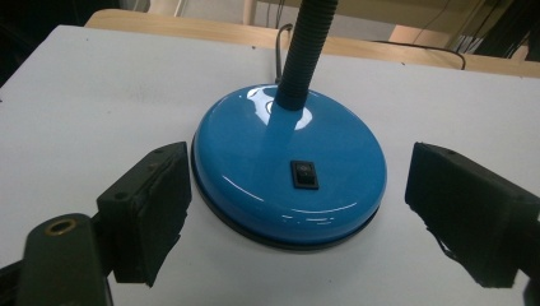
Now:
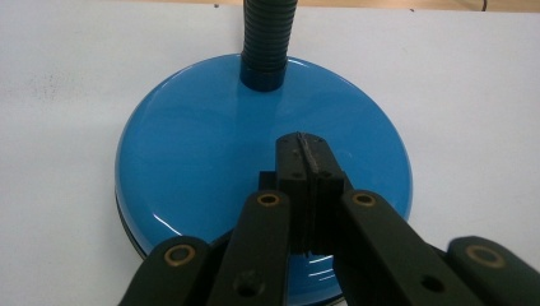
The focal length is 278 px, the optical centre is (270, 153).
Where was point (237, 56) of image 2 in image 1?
[272, 85]
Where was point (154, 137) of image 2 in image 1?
[221, 131]
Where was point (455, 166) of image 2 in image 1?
hidden
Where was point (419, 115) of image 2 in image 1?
[399, 140]
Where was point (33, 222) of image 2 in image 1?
hidden
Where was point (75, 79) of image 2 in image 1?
[156, 90]
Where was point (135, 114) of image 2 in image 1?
[207, 116]
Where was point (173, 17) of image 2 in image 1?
[222, 52]
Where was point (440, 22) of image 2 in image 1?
[424, 74]
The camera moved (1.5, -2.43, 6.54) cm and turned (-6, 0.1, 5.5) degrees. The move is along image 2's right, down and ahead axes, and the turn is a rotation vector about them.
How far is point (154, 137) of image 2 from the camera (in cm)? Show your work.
Match in image 1: (221, 131)
Lens distortion: small
Without the rotation = (221, 131) rotated by (6, -0.1, -5.5) degrees = (217, 106)
Parallax in x = 217 - 154 = 63 px
Pixels from centre = 217 - 270 = -53 px
Depth = (focal length * move right - pixels from centre * move ahead) / parallax = (278 * 1.5 - (-53) * 6.54) / 63 = (417 - (-346.62)) / 63 = 763.62 / 63 = 12.1 cm
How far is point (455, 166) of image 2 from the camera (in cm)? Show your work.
Match in image 1: hidden, so can't triangulate
Depth by eye ≈ 16.7 cm
